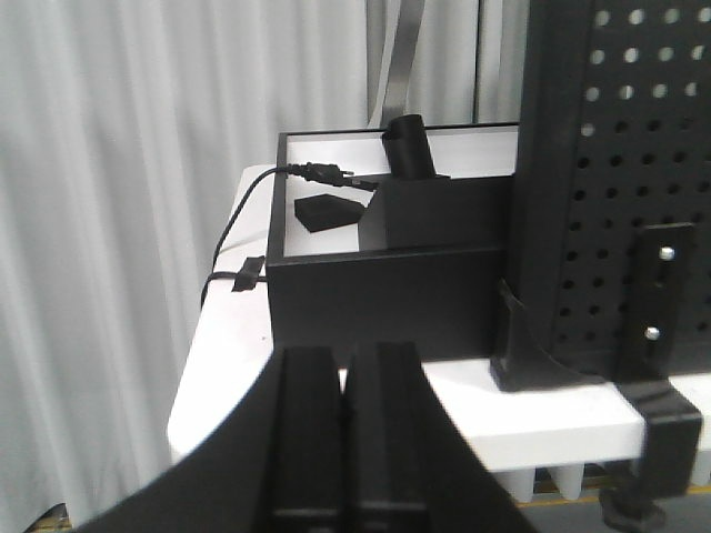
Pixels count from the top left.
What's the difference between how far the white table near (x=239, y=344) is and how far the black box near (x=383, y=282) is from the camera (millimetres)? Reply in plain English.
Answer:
The range offset of the white table near (x=239, y=344) beyond the black box near (x=383, y=282) is 49 mm.
